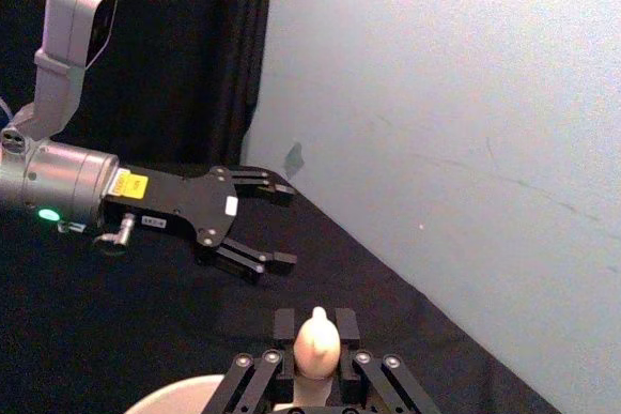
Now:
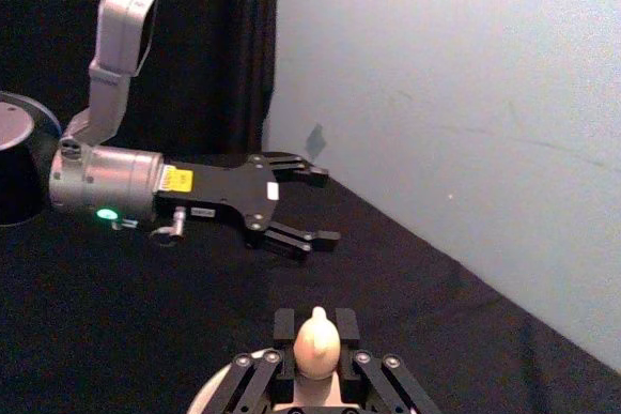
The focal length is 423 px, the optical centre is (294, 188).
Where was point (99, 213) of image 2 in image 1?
[41, 213]
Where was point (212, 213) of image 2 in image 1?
[163, 223]
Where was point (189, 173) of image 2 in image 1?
[144, 179]
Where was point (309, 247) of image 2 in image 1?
[262, 269]
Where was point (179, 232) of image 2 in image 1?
[123, 241]
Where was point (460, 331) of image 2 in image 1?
[417, 369]
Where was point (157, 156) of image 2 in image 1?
[110, 158]
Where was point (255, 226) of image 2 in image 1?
[207, 241]
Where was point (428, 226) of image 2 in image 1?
[397, 255]
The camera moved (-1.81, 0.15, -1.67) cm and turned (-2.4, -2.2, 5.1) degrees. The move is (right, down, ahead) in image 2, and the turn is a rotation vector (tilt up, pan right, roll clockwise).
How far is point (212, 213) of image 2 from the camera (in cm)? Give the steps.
Same point in image 1: (163, 223)
Lens distortion: small
Corrected for the turn = (163, 223) rotated by (2.4, 2.2, -5.1) degrees = (184, 216)
Disparity in x = 184 - 212 = -28 px
Pixels from centre = 184 - 294 = -110 px
Depth = (focal length * move right - pixels from centre * move ahead) / disparity = (423 * (-1.81) - (-110) * (-1.67)) / (-28) = (-765.63 - 183.7) / (-28) = -949.33 / (-28) = 33.9 cm
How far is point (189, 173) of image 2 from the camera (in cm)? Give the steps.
Same point in image 1: (144, 179)
Lens distortion: small
Corrected for the turn = (144, 179) rotated by (2.4, 2.2, -5.1) degrees = (161, 174)
Disparity in x = 161 - 189 = -28 px
Pixels from centre = 161 - 294 = -133 px
Depth = (focal length * move right - pixels from centre * move ahead) / disparity = (423 * (-1.81) - (-133) * (-1.67)) / (-28) = (-765.63 - 222.11) / (-28) = -987.74 / (-28) = 35.3 cm
